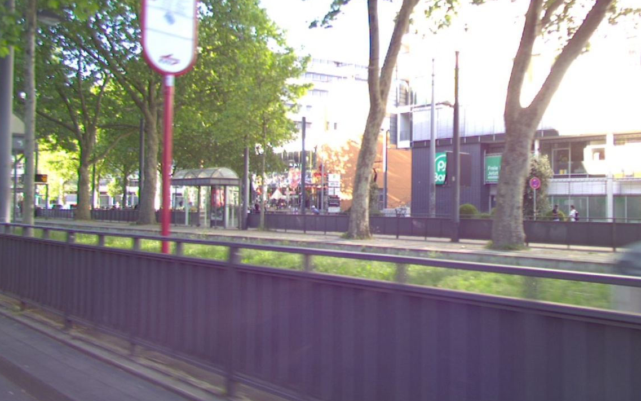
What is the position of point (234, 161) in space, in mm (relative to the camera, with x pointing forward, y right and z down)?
(62264, -9027, -4146)

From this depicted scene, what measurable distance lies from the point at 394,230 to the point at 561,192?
78.1 ft

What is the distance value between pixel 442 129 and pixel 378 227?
85.2 ft

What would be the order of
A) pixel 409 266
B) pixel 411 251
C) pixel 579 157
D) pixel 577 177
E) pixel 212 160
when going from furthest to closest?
pixel 212 160
pixel 579 157
pixel 577 177
pixel 411 251
pixel 409 266

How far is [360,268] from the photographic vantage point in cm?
1232

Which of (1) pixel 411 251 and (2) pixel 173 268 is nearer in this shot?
(2) pixel 173 268

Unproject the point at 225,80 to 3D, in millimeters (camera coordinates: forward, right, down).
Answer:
(31676, -5135, -6392)

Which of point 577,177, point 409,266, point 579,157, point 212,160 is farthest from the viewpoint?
point 212,160

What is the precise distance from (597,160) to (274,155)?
34.4m

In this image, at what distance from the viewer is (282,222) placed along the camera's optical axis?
27.6 meters

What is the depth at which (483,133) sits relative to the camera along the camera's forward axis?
143ft

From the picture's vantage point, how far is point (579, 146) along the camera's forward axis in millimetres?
44952

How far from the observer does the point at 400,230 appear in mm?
21946

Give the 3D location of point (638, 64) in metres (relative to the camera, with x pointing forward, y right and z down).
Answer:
(34.85, 21.07, -8.81)

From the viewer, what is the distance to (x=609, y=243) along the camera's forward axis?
51.8 feet

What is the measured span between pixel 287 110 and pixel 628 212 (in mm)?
25747

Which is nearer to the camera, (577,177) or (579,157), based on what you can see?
(577,177)

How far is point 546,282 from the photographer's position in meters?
10.6

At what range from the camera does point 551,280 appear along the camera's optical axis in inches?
424

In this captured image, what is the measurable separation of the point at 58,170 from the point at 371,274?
8225 centimetres

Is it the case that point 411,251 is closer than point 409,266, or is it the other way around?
point 409,266

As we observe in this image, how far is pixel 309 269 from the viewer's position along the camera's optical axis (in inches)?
505

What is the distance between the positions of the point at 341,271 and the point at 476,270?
308 cm
